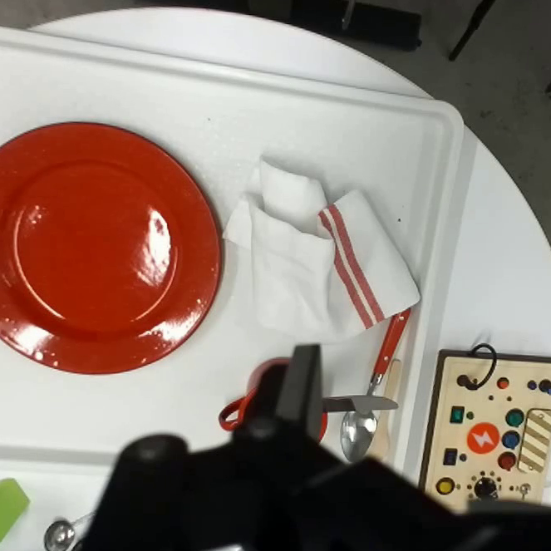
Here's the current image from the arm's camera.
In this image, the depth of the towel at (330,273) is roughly 59.9 cm.
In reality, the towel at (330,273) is 14.2 cm wide.
